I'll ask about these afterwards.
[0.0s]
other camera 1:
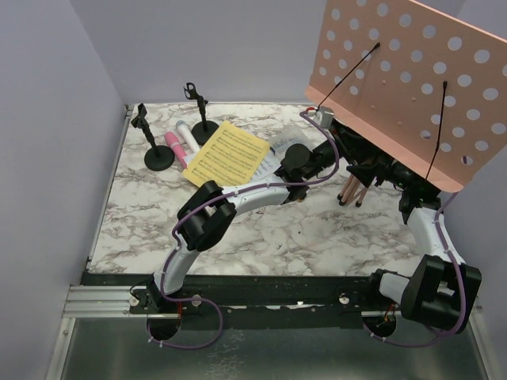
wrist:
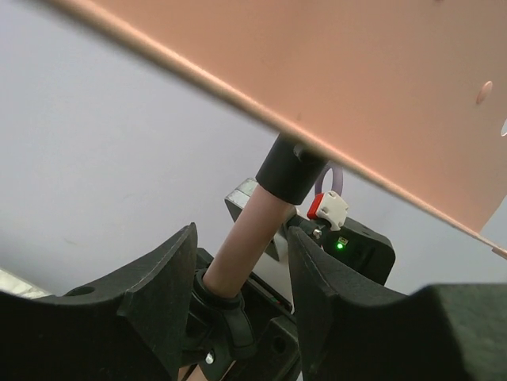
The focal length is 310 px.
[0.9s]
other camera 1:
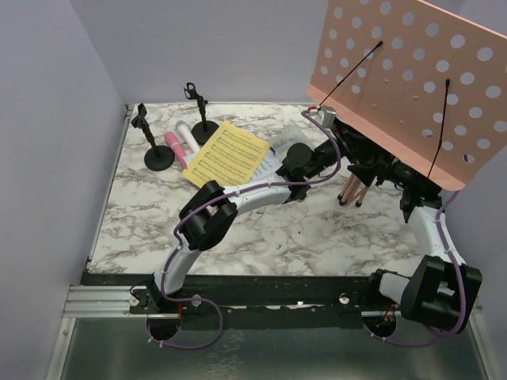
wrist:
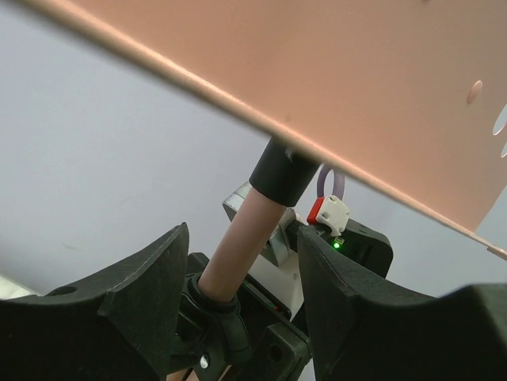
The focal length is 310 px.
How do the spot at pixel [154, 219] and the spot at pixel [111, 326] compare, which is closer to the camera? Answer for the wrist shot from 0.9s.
spot at pixel [111, 326]
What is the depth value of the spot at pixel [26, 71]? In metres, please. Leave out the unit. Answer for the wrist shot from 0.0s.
0.468
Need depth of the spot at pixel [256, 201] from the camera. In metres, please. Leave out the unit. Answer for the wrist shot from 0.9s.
0.152
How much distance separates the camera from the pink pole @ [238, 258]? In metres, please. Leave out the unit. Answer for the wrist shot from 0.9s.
0.151
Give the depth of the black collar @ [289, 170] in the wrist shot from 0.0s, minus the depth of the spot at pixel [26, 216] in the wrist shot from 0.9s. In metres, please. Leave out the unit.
-0.370
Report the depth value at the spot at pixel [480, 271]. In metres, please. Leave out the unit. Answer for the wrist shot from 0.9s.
0.512
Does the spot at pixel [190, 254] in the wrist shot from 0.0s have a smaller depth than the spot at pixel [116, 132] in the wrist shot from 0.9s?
yes
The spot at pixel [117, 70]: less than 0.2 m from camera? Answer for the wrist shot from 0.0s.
no
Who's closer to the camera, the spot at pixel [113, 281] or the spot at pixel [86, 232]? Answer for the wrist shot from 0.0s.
spot at pixel [113, 281]
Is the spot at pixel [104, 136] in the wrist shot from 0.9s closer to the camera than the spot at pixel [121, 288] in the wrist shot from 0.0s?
no
